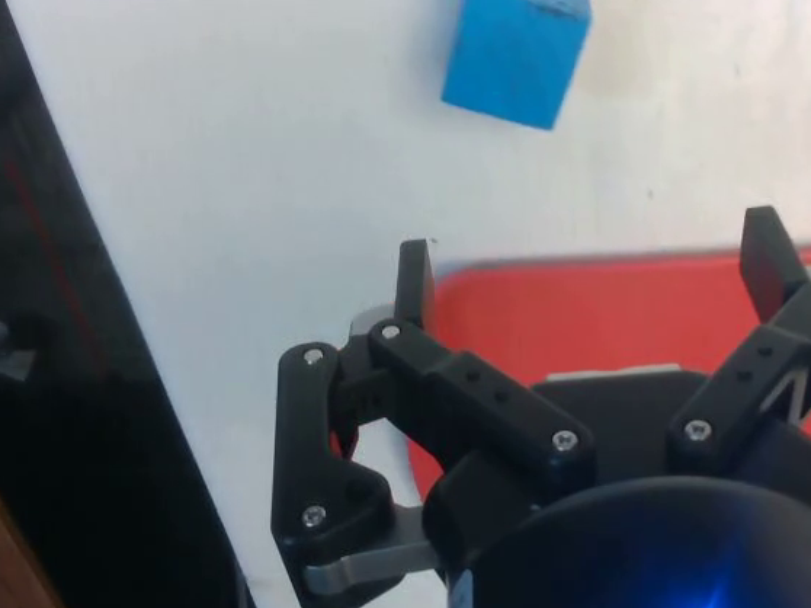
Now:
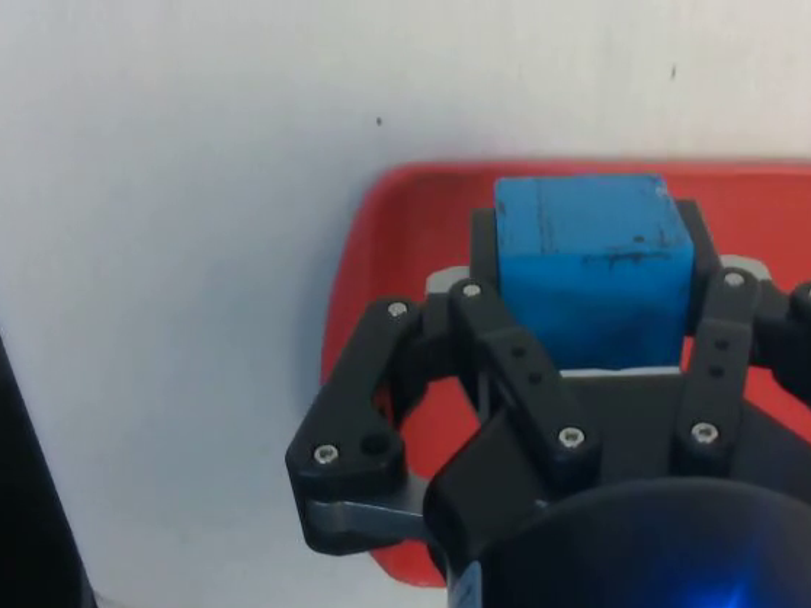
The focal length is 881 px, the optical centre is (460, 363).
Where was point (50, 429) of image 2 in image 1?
[210, 462]
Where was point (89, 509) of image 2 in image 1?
[240, 517]
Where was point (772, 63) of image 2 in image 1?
[728, 183]
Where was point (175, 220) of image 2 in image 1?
[292, 316]
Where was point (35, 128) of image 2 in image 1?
[191, 262]
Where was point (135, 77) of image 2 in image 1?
[259, 226]
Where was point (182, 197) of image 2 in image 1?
[296, 300]
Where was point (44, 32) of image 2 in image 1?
[194, 201]
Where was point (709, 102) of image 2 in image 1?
[682, 213]
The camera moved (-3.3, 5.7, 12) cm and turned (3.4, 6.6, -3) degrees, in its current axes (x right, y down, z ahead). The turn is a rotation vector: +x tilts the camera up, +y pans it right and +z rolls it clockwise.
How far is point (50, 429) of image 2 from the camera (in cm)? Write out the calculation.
Match in image 1: (210, 462)
Lens distortion: small
With the camera's turn undone = (210, 462) rotated by (-3.4, -6.6, 3) degrees = (87, 504)
Shift in y = 504 − 429 = 75 px
Pixels from centre = 504 − 363 = 141 px
Depth = (focal length × move down − pixels from centre × move ahead) / shift = (881 × 5.7 − 141 × 12) / 75 = (5021.7 − 1692) / 75 = 3329.7 / 75 = 44.4 cm
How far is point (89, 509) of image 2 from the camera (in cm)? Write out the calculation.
Match in image 1: (240, 517)
Lens distortion: small
With the camera's turn undone = (240, 517) rotated by (-3.4, -6.6, 3) degrees = (115, 563)
Shift in y = 563 − 509 = 54 px
Pixels from centre = 563 − 363 = 200 px
Depth = (focal length × move down − pixels from centre × move ahead) / shift = (881 × 5.7 − 200 × 12) / 54 = (5021.7 − 2400) / 54 = 2621.7 / 54 = 48.5 cm
